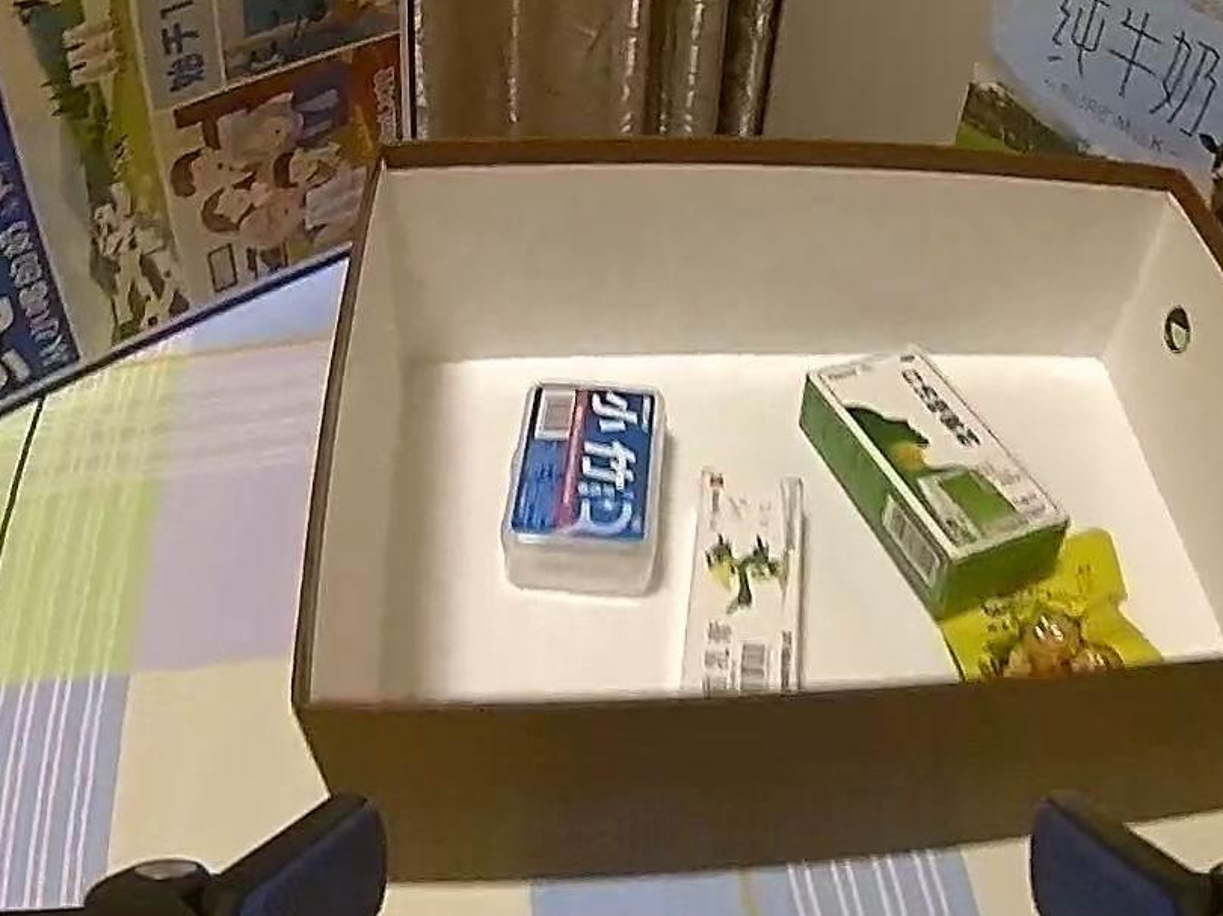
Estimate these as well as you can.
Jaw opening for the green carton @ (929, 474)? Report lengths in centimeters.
About 6.4cm across.
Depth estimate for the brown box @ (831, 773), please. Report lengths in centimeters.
30.6cm.
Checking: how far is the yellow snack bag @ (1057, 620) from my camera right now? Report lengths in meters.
I'd say 0.416m.
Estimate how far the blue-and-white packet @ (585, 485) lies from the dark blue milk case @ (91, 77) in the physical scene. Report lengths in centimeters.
That's roughly 25.9cm.
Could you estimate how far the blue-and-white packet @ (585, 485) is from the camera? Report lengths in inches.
It's roughly 16.3in from the lens.
